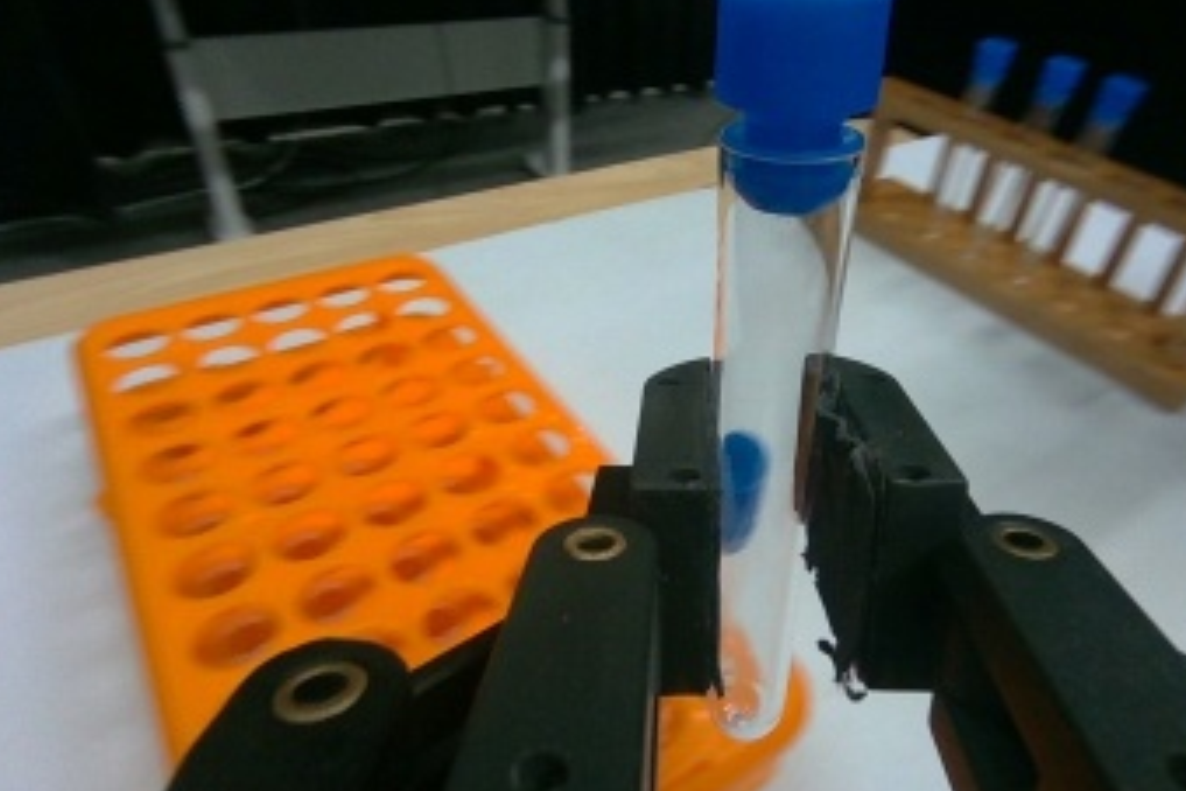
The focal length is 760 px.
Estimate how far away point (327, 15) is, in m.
1.67
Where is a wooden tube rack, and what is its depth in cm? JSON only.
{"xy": [1138, 337], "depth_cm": 38.9}
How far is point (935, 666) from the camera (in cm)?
7.9
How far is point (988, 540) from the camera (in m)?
0.07
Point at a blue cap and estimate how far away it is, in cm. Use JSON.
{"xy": [1121, 89], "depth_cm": 35.0}
